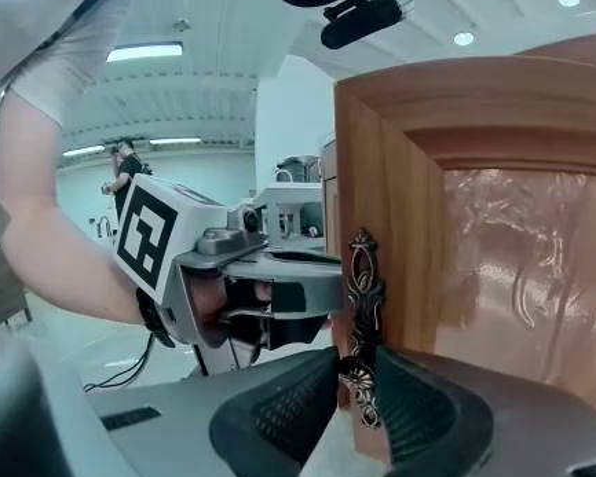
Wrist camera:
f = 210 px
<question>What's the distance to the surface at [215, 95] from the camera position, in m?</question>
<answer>3.677 metres</answer>
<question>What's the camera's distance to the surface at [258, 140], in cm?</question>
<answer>299.8 centimetres</answer>
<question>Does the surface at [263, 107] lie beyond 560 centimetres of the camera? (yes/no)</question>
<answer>No</answer>
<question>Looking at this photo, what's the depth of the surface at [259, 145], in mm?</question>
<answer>3016 millimetres</answer>
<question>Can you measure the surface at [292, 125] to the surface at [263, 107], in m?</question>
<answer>0.786 metres</answer>
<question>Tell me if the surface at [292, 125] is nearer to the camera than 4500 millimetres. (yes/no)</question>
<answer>Yes</answer>
